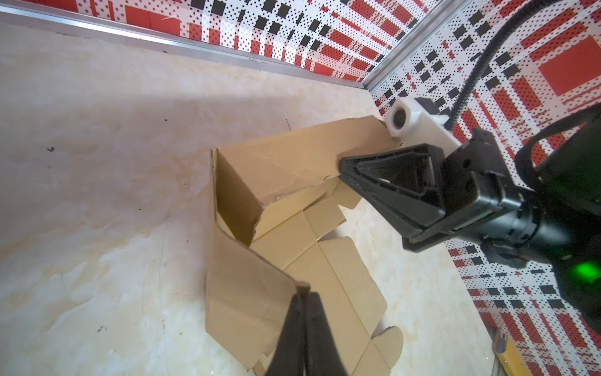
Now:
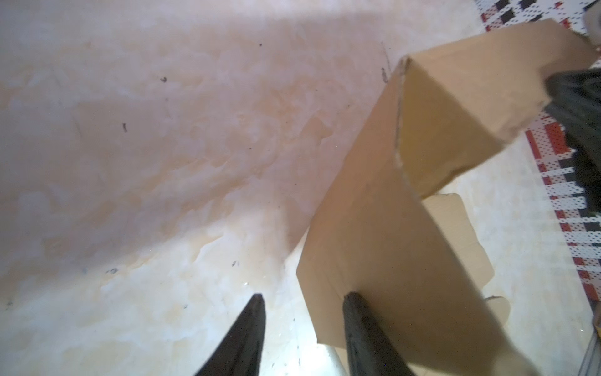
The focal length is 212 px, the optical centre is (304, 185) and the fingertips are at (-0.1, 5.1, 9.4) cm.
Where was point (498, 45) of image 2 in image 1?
[311, 137]
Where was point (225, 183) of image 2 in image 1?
[103, 244]
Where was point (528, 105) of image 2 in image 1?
[311, 179]
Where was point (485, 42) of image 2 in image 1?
[300, 134]
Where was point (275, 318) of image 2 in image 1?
out of view
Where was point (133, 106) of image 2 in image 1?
[9, 173]
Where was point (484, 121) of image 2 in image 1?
[255, 190]
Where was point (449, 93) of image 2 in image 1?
[237, 173]
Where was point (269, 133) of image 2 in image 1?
[164, 195]
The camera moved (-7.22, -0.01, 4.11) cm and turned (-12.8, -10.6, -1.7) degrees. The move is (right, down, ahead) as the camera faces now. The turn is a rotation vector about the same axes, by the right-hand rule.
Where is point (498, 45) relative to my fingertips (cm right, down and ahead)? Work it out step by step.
In image 1: (311, 137)
Lens distortion: small
Without the rotation = (311, 137) rotated by (12.8, 10.6, 1.7) degrees = (356, 82)
Disparity in x = 356 - 498 = -142 px
Pixels from centre = 356 - 304 = 52 px
Depth = (focal length * move right - pixels from centre * move ahead) / disparity = (212 * (-7.22) - 52 * 4.11) / (-142) = (-1530.64 - 213.72) / (-142) = -1744.36 / (-142) = 12.3 cm
Right of the camera ~ 11.3 cm
Down from the camera ~ -7.6 cm
Offset = (right, down, depth) - fingertips = (11.3, -7.6, 12.3) - (-0.1, 5.1, 9.4) = (11.4, -12.7, 2.9) cm
Is that point where the fingertips would close? no
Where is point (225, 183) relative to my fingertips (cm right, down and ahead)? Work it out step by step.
In image 1: (103, 244)
Lens distortion: small
Without the rotation = (103, 244) rotated by (12.8, 10.6, 1.7) degrees = (171, 186)
Disparity in x = 171 - 225 = -54 px
Pixels from centre = 171 - 304 = -133 px
Depth = (focal length * move right - pixels from centre * move ahead) / disparity = (212 * (-7.22) - (-133) * 4.11) / (-54) = (-1530.64 - (-546.63)) / (-54) = -984.01 / (-54) = 18.2 cm
Right of the camera = (x - centre x) * depth / focal length = (225 - 304) * 18.2 / 212 = -6.8 cm
Down from the camera = (y - centre y) * depth / focal length = (183 - 185) * 18.2 / 212 = -0.2 cm
Offset = (right, down, depth) - fingertips = (-6.8, -0.2, 18.2) - (-0.1, 5.1, 9.4) = (-6.7, -5.3, 8.8) cm
Is that point where the fingertips would close? no
